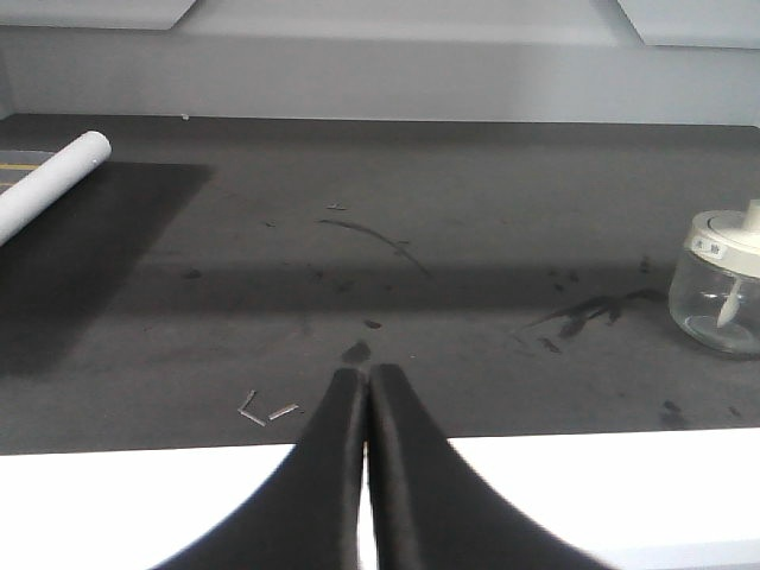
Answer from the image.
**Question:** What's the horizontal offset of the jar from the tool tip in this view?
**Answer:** The arm's lateral step to align the jaws with the jar is 0.242 m to the right.

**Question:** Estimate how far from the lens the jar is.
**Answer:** The jar appears at a camera distance of 0.405 m.

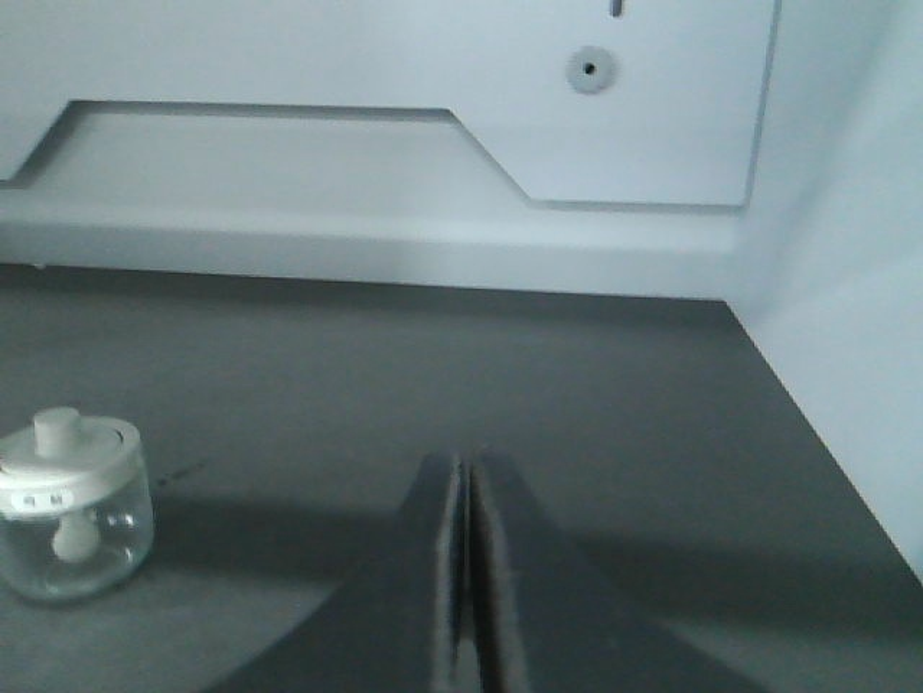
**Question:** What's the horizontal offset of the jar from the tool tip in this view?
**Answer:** The arm's lateral step to align the jaws with the jar is 0.198 m to the left.

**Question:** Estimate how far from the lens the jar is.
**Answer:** The jar appears at a camera distance of 0.374 m.

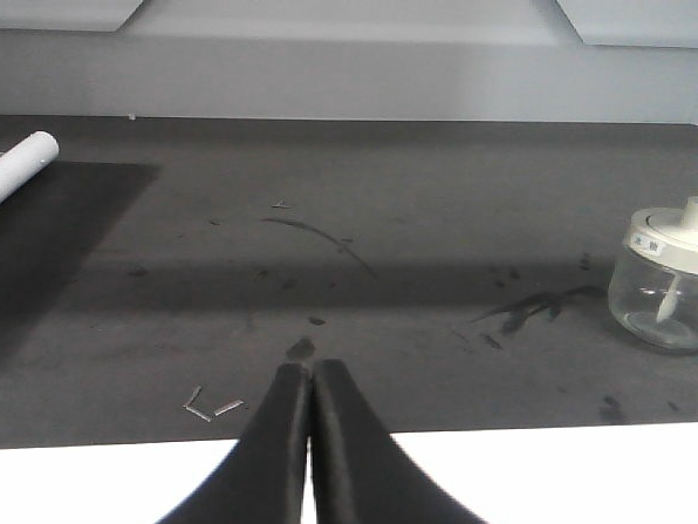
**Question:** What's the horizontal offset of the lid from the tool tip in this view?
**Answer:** The arm's lateral step to align the jaws with the lid is 0.242 m to the right.

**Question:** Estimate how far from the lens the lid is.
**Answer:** The lid appears at a camera distance of 0.392 m.

